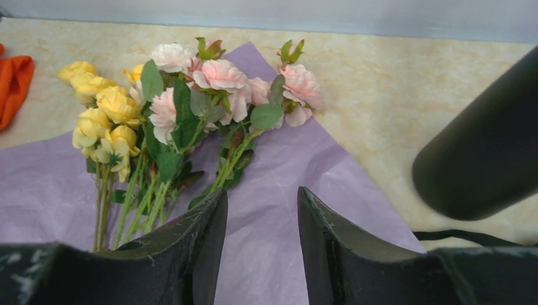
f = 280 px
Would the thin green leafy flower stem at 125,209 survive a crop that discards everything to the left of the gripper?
no
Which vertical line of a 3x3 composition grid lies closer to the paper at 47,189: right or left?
left
